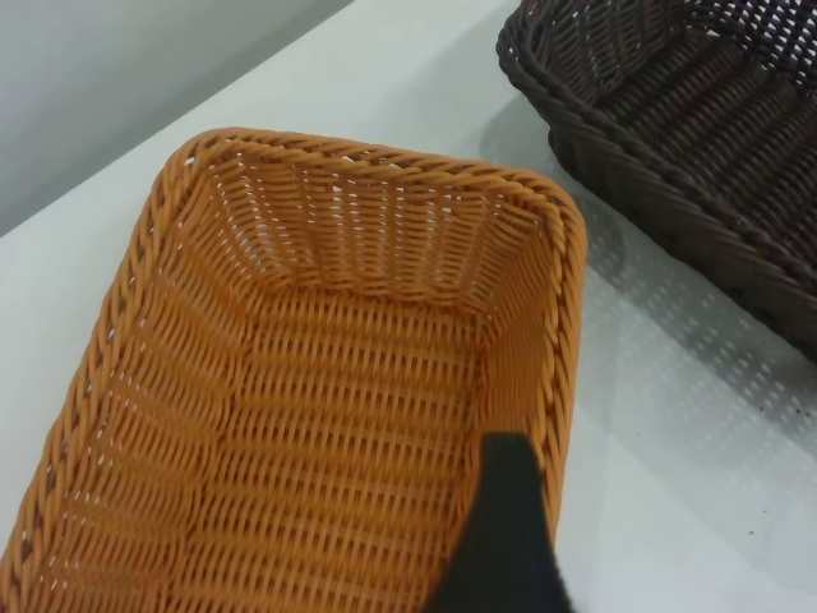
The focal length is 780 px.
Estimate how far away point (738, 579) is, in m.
0.353
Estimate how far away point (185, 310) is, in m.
0.365
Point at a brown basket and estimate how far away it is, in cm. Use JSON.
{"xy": [329, 309], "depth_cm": 40.8}
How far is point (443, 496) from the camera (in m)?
0.364
